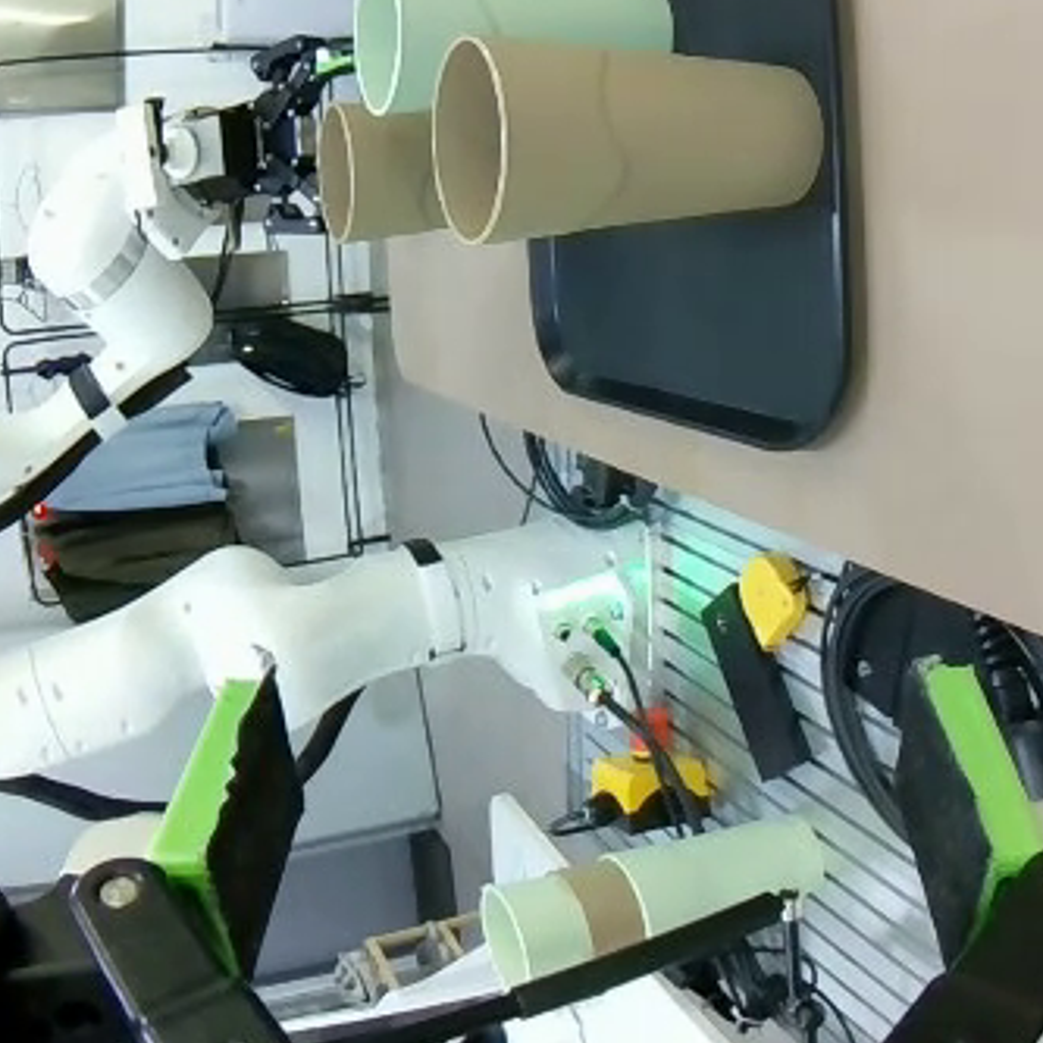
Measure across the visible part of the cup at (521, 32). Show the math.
Physical span ≈ 17.3 cm
Edges: (355, 32), (671, 32)
Span in pixels = 671 − 355 = 316 px
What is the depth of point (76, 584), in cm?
386.1
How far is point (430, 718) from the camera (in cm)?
451.8
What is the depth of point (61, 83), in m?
3.867
